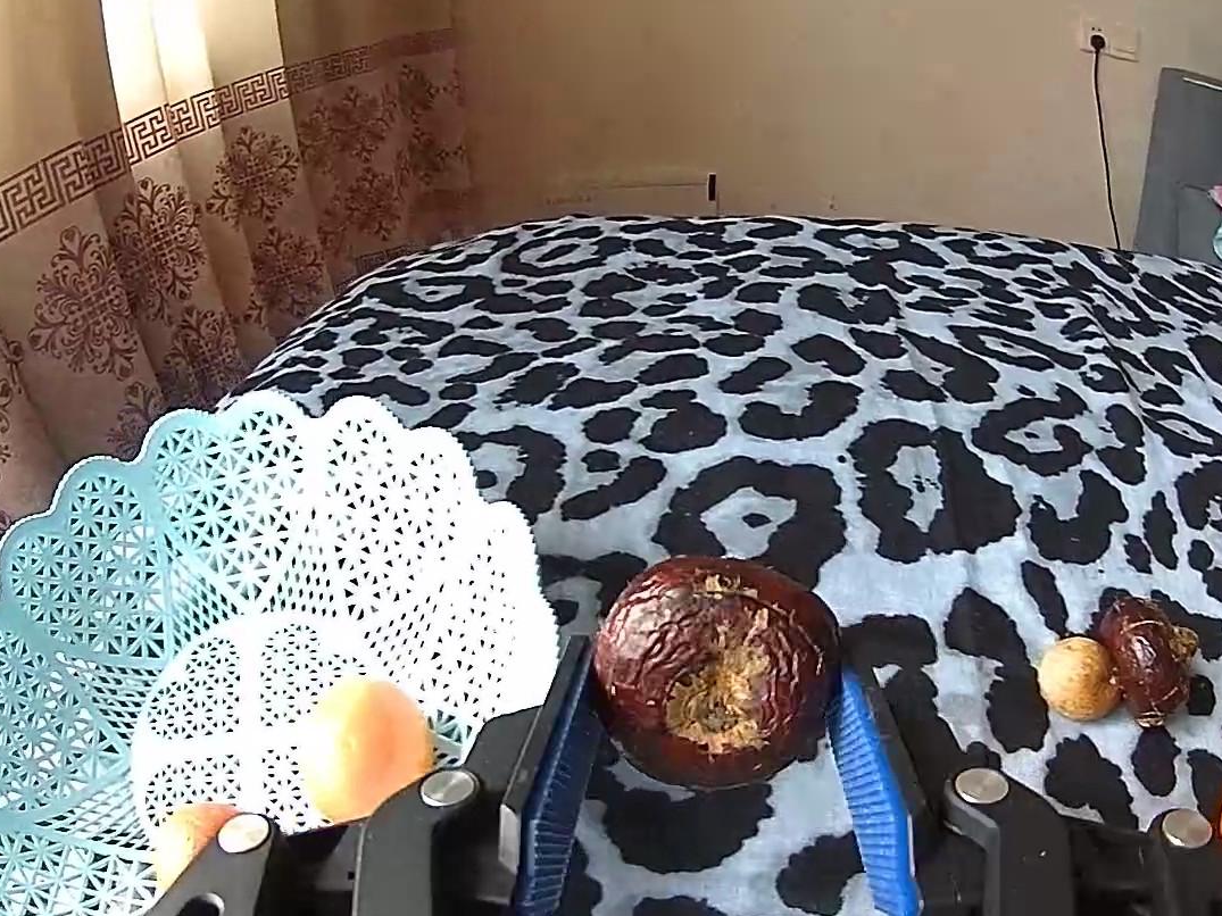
Suppose a sheet of paper hides the photo's left half. Would most of the leopard-print cover at column 972, row 436 be hidden?
Answer: no
Is the leopard-print cover at column 972, row 436's pixel x-coordinate greater than half the image width?
Answer: yes
